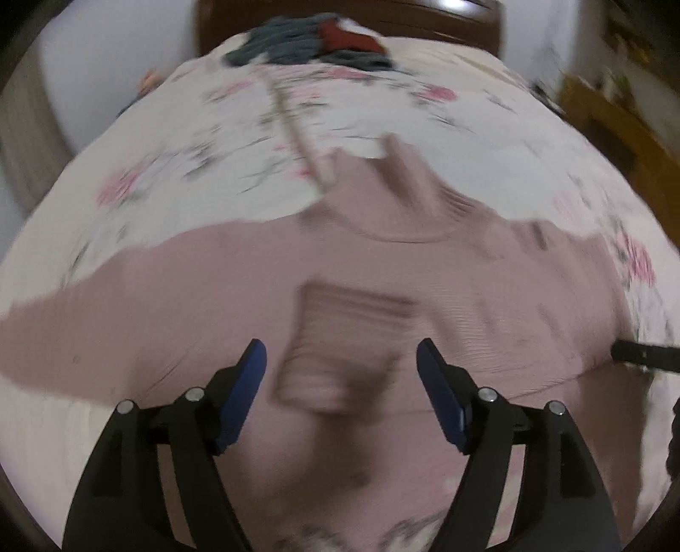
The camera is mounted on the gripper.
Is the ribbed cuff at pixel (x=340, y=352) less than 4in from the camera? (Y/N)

N

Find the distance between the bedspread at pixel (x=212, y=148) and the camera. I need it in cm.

Approx. 33.1cm

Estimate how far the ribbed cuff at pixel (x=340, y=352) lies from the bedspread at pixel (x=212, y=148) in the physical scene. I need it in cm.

Approx. 36.0cm

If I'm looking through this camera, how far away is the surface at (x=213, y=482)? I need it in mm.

Approx. 40mm

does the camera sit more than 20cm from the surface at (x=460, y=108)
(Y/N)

Y

